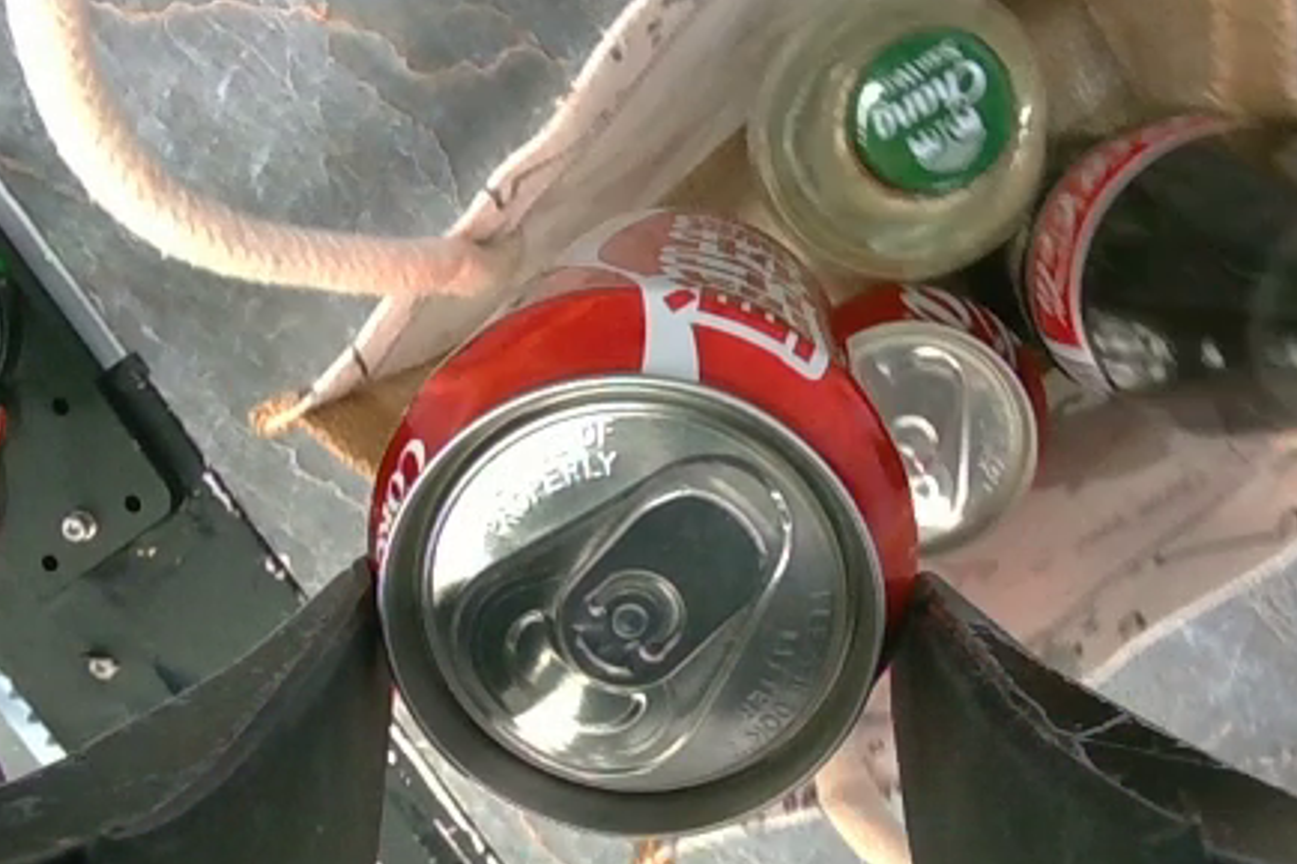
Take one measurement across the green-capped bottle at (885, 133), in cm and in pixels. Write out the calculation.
Real span ≈ 6.3 cm
Endpoints: (759, 176), (1042, 82)
Apparent span = √((1042 - 759)² + (176 - 82)²) = 298 px
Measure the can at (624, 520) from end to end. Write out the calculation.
Real span ≈ 6.4 cm
Endpoints: (519, 299), (760, 806)
Apparent span = √((760 - 519)² + (806 - 299)²) = 561 px
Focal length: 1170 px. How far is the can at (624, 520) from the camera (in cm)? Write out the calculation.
Distance = focal length · real span / apparent span = 1170 · 6.4 / 561 = 13.3 cm
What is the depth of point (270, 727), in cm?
9.6
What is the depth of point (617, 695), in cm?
13.1
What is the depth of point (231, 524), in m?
0.40
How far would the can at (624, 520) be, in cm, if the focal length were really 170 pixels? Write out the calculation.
Distance = focal length · real span / apparent span = 170 · 6.4 / 561 = 1.9 cm
